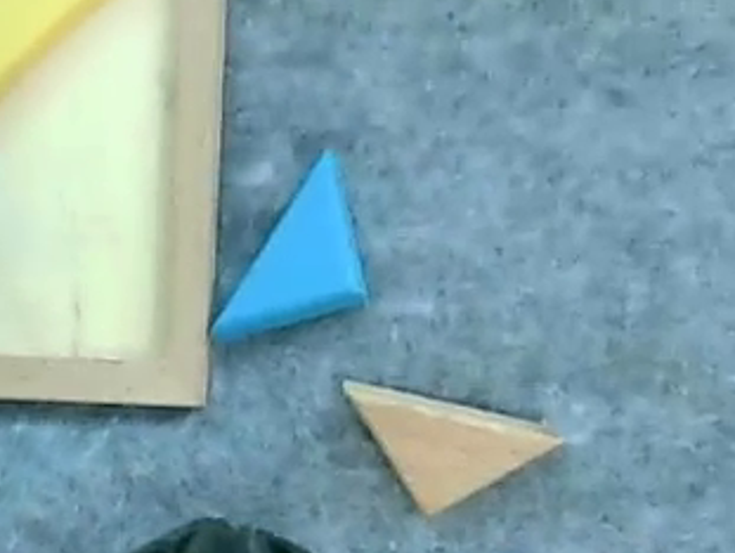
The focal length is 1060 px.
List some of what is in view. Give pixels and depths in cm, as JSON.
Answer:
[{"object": "wooden tray", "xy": [199, 135], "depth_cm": 23.3}, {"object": "light blue triangle", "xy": [298, 261], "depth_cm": 22.8}]

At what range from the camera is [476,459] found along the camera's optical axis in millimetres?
228

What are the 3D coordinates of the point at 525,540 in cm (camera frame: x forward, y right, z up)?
(23.3, 3.5, -5.8)

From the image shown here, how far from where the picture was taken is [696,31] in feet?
0.806

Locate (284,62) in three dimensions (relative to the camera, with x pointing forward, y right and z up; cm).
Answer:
(24.3, -1.9, 4.8)

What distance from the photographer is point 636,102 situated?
0.243 metres

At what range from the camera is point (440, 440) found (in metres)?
0.228

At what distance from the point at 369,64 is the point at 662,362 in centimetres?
9.2

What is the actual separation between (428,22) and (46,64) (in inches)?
3.39

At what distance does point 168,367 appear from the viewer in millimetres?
227

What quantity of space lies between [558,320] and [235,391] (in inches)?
2.86

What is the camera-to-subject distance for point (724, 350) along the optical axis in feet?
0.774

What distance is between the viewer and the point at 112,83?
23.7 cm

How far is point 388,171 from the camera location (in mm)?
239

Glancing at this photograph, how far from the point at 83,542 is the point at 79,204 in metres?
0.075
